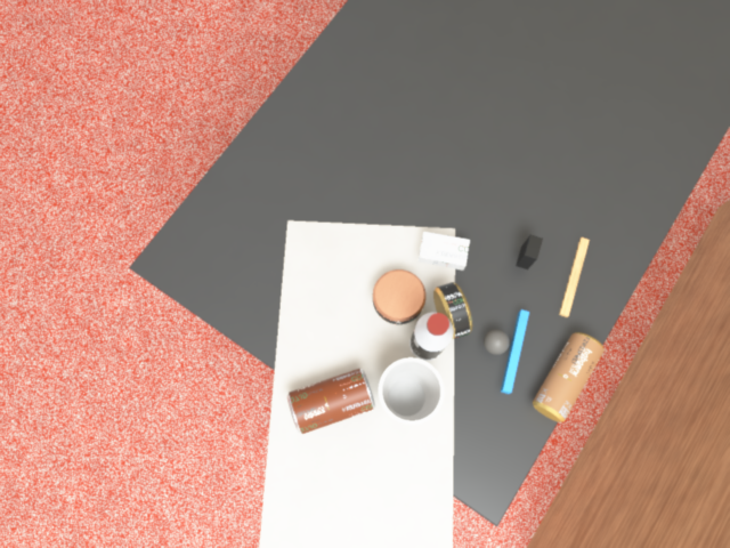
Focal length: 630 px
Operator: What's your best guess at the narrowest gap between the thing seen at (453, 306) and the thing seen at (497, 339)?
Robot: approx. 27 millimetres
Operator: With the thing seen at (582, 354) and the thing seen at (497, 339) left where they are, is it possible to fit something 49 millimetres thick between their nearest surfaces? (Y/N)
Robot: Y
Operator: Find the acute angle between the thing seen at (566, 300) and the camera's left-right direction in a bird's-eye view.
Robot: approx. 70°
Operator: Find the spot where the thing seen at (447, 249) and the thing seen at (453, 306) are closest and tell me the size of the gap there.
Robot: approx. 39 millimetres
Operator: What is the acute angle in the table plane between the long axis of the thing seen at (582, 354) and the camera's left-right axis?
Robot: approx. 56°
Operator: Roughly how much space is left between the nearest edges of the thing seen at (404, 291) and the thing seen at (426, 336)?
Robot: approx. 16 millimetres
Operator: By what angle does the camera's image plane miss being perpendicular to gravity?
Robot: approx. 16°
